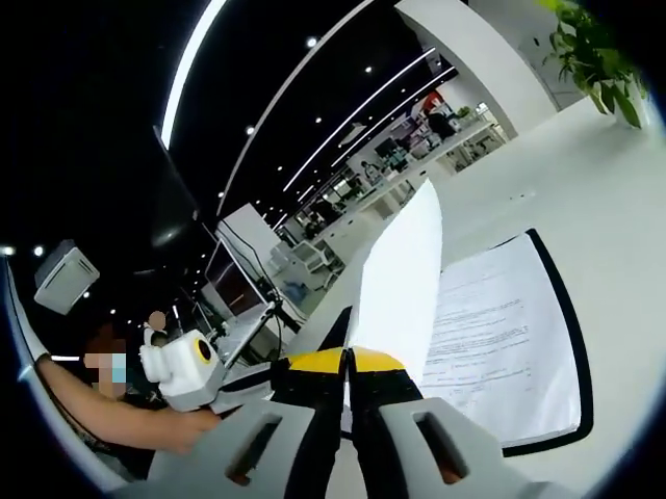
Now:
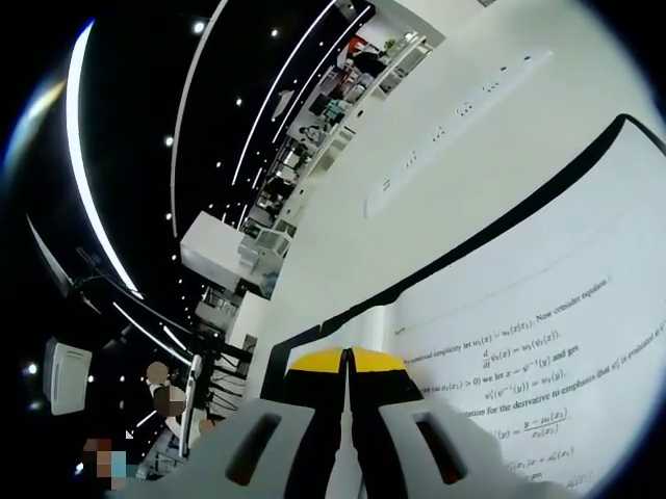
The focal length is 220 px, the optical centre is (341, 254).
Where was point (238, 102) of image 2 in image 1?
[317, 120]
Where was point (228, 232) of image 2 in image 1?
[267, 231]
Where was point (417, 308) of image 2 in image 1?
[451, 270]
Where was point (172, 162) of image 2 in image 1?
[243, 150]
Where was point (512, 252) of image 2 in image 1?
[478, 258]
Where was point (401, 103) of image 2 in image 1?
[460, 190]
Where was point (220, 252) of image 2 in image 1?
[252, 246]
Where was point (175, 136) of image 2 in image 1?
[255, 129]
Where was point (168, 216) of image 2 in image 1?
[219, 194]
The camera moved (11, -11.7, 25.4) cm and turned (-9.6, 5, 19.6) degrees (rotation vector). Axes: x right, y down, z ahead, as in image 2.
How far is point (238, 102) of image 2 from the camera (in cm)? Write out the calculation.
In image 1: (317, 120)
Lens distortion: too large to triangulate
Estimated depth ≈ 299.0 cm
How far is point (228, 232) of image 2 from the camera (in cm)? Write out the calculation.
In image 1: (267, 231)
Lens distortion: too large to triangulate
Estimated depth ≈ 419.7 cm
